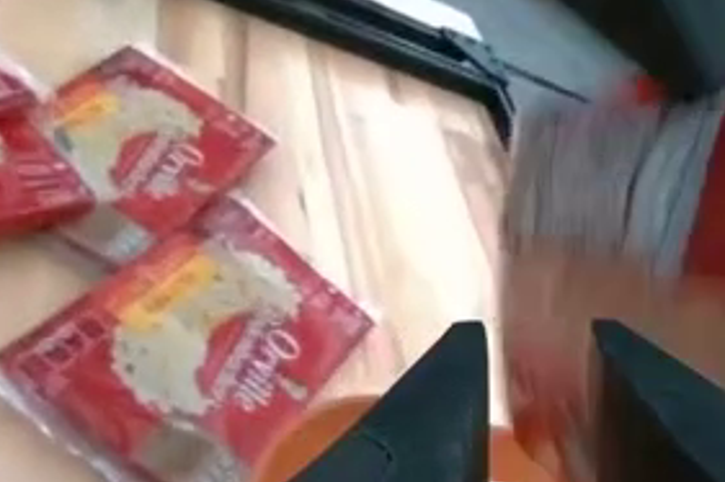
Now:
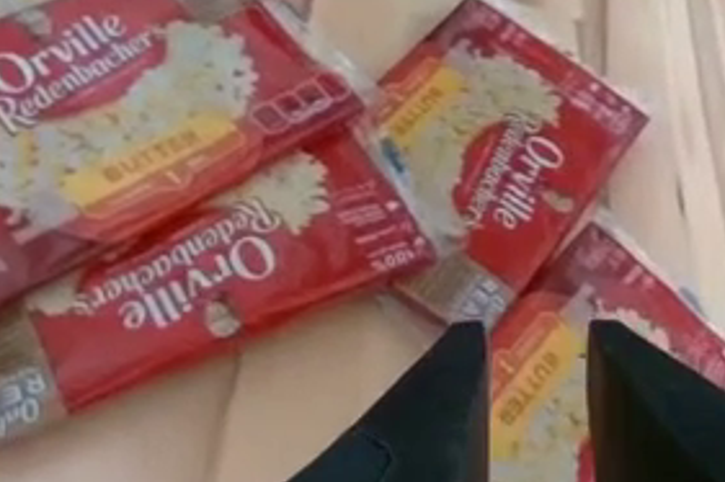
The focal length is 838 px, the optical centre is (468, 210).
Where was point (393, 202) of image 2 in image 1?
[60, 164]
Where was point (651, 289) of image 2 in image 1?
[274, 243]
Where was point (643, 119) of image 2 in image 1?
[272, 143]
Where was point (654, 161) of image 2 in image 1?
[279, 172]
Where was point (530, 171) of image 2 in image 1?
[175, 165]
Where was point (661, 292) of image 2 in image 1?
[282, 246]
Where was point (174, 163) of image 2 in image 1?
out of view
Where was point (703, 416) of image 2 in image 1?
on the gripper
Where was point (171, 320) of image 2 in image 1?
out of view
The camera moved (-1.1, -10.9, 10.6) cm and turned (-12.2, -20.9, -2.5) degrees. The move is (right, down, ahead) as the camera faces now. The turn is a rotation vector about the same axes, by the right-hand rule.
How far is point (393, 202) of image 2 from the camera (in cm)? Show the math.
Same point in image 1: (60, 164)
Lens distortion: small
Corrected for the turn = (60, 164) rotated by (12.2, 20.9, 2.5) degrees = (393, -18)
Parallax in y = -18 - 202 = -220 px
Pixels from centre = -18 - 210 = -228 px
Depth = (focal length · move down - pixels from centre · move ahead) / parallax = (838 · (-10.9) - (-228) · 10.6) / (-220) = (-9134.2 - (-2416.8)) / (-220) = -6717.4 / (-220) = 30.5 cm
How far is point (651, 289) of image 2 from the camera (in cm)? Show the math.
Same point in image 1: (274, 243)
Lens distortion: small
Corrected for the turn = (274, 243) rotated by (12.2, 20.9, 2.5) degrees = (587, 60)
Parallax in y = 60 - 289 = -229 px
Pixels from centre = 60 - 210 = -150 px
Depth = (focal length · move down - pixels from centre · move ahead) / parallax = (838 · (-10.9) - (-150) · 10.6) / (-229) = (-9134.2 - (-1590)) / (-229) = -7544.2 / (-229) = 32.9 cm
